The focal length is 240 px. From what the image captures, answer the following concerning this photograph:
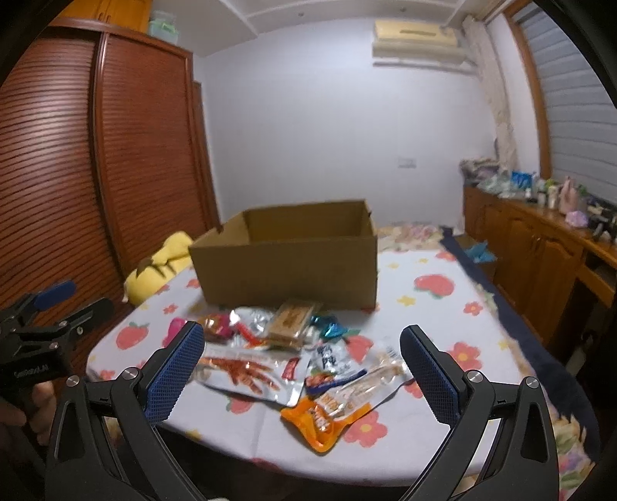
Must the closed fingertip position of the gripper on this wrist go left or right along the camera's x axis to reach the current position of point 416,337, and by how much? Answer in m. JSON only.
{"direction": "right", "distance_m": 0.049}

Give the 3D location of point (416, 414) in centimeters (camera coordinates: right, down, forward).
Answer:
(11.5, 16.1, 18.0)

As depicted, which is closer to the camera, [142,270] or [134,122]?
[142,270]

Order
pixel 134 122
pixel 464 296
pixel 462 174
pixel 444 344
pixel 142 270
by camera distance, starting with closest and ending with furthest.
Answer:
pixel 444 344 → pixel 464 296 → pixel 142 270 → pixel 134 122 → pixel 462 174

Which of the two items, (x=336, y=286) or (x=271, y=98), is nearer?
(x=336, y=286)

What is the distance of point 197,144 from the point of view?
124.6 centimetres

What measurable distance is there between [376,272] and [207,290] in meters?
0.290

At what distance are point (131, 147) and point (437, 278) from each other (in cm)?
121.2

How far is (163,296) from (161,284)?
0.262m

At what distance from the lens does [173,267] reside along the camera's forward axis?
783mm

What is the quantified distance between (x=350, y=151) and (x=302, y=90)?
740 millimetres

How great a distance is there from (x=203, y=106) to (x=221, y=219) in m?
1.291

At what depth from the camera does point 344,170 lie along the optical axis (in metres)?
2.053

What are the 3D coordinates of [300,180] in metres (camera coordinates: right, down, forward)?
(-0.015, -0.711, 2.172)

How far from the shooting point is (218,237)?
0.464m

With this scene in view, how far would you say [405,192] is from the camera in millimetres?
2023

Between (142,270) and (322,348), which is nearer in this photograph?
(322,348)

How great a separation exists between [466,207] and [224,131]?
249.0 centimetres

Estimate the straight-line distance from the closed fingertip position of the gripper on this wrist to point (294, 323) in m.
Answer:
0.181

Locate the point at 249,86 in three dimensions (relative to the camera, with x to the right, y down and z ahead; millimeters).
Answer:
(-519, -1652, 1848)

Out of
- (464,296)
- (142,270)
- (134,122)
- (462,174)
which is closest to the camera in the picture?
(464,296)

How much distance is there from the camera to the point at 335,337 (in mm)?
295

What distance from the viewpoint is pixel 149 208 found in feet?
3.068

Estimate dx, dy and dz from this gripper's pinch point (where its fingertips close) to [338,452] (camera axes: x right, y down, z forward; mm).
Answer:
(32, 146, 32)

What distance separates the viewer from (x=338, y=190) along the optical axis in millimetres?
2145

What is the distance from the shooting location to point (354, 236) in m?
0.543

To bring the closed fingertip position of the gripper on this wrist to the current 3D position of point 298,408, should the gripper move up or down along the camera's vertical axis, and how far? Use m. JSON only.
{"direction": "down", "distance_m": 0.121}
